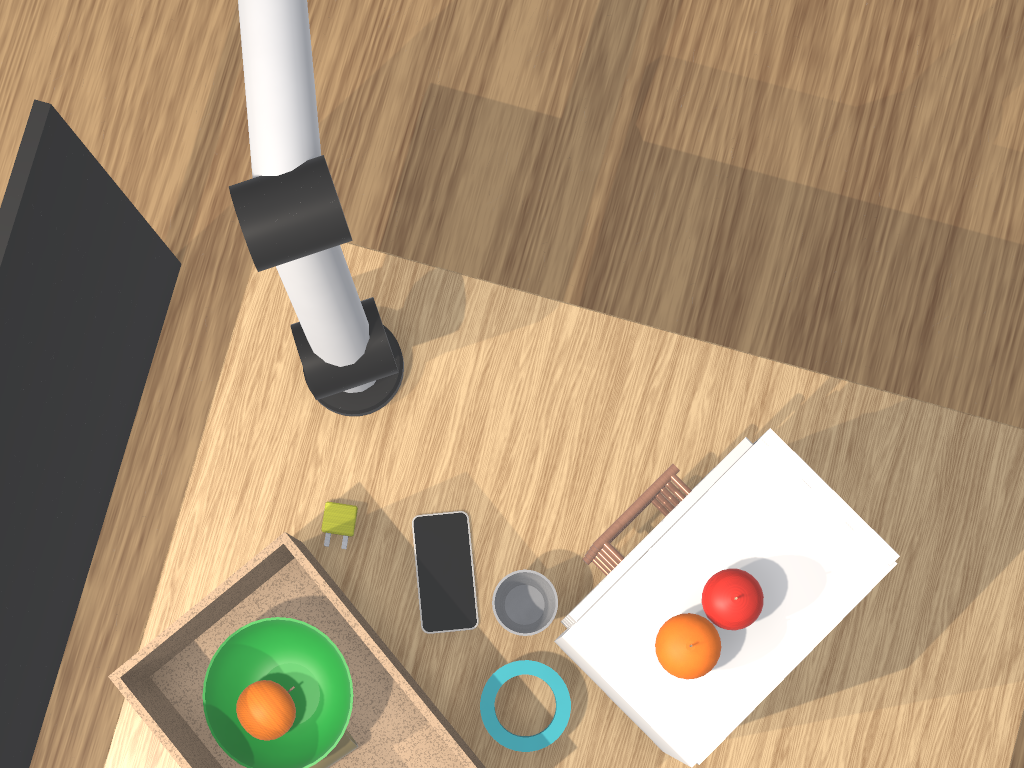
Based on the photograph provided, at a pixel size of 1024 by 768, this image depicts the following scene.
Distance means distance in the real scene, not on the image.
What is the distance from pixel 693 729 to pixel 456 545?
549 mm

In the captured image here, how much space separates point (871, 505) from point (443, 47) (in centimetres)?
119.8

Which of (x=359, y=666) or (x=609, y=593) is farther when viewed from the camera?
(x=359, y=666)

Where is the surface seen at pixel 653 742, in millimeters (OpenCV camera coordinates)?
(175, 444, 2792)

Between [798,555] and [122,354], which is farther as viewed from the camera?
[122,354]

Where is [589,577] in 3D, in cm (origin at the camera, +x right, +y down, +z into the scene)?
(9.7, 24.2, 281.7)

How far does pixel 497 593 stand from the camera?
272.9cm

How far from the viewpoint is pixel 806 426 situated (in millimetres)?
2841

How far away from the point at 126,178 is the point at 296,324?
3.417 feet

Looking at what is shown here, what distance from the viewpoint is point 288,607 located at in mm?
2809

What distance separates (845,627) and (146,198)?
1405 millimetres

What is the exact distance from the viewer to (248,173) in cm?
360.2

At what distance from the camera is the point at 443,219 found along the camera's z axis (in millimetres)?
3593

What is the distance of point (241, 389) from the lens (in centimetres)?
284.6

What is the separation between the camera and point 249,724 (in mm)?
2682

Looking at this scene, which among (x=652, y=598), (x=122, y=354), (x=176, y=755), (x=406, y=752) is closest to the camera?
(x=652, y=598)

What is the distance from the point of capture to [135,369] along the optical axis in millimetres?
3452
